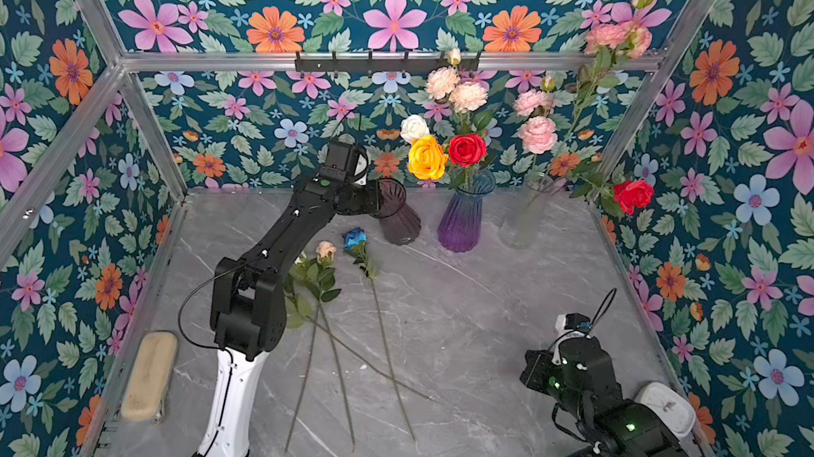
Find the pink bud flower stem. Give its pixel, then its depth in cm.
(631, 35), 86.1 cm
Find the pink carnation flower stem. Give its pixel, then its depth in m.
(538, 130), 0.874 m
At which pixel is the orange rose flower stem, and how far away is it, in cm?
(427, 159), 70.0 cm
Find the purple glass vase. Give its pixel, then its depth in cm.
(460, 225), 102.0 cm
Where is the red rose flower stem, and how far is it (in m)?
(621, 199), 0.716 m
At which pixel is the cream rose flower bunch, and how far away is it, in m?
(447, 83), 0.880 m
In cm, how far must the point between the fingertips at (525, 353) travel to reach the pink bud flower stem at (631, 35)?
66.8
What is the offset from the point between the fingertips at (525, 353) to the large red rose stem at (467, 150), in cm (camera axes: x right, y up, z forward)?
-14.1, 36.5, -12.9
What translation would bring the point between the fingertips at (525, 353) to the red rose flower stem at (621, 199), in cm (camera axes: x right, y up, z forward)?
12.0, 28.8, -10.8
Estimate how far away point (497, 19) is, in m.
0.891
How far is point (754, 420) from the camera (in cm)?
76.4
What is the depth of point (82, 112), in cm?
82.8
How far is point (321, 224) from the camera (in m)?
0.712
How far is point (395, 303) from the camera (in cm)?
99.8
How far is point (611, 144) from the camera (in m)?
1.122
